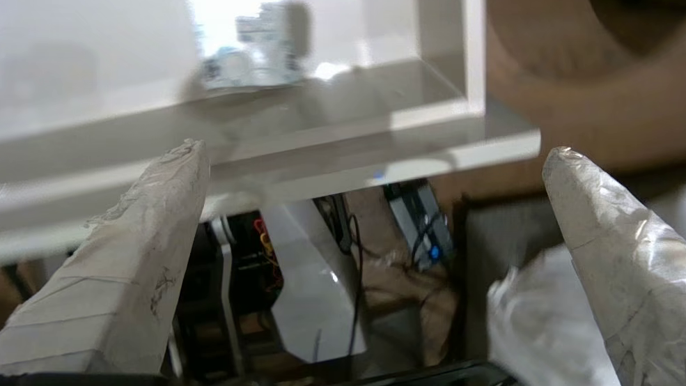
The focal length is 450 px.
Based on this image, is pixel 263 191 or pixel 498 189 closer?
pixel 263 191

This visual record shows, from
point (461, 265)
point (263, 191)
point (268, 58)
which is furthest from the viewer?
point (461, 265)

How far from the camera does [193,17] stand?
45.0 cm

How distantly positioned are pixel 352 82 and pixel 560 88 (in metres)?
0.677

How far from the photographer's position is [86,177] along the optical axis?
14.65 inches

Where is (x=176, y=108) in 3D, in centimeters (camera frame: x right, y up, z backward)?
(-18.0, 9.1, -48.6)

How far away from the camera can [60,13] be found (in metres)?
0.434

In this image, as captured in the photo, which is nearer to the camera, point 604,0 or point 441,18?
point 441,18

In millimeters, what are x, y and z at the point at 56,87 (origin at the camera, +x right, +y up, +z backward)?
(-300, 111, -468)

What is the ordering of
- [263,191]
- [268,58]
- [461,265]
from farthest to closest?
[461,265], [268,58], [263,191]

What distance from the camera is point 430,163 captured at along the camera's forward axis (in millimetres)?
337

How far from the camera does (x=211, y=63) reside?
1.451 ft

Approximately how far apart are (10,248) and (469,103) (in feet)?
1.211

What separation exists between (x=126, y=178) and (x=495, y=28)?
766mm

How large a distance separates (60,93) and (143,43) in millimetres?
106

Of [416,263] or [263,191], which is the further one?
[416,263]

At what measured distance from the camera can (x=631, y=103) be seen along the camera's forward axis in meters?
1.005

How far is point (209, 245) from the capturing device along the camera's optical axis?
2.539ft

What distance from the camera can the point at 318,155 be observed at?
1.175 feet

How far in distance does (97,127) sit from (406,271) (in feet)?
2.712

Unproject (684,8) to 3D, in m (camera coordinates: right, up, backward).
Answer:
(0.575, 0.310, -0.748)

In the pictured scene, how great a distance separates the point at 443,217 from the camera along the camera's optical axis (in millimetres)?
1043

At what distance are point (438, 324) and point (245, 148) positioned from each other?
963mm
